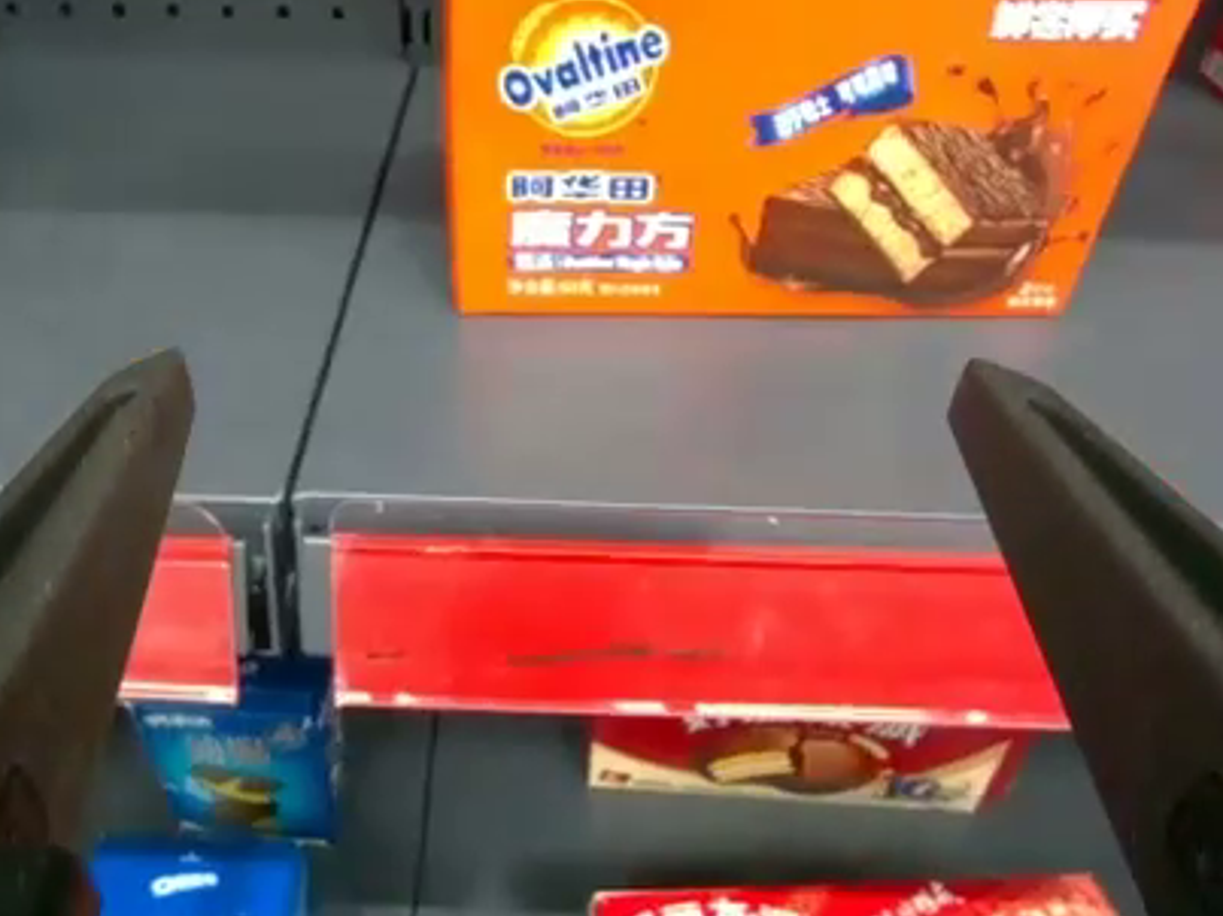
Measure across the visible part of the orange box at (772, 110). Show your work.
Actual size ≈ 17.6 cm
Endpoints: (448, 108), (1149, 114)
Apparent size = √((1149 − 448)² + (114 − 108)²) = 701 px
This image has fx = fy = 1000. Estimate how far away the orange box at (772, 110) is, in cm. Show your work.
Depth = focal length × actual size / apparent size = 1000 × 17.6 / 701 = 25.1 cm
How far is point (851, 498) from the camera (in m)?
0.230
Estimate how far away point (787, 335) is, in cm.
28.0
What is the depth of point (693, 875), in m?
0.581
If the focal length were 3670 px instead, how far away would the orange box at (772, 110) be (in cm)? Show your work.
Depth = focal length × actual size / apparent size = 3670 × 17.6 / 701 = 92.1 cm
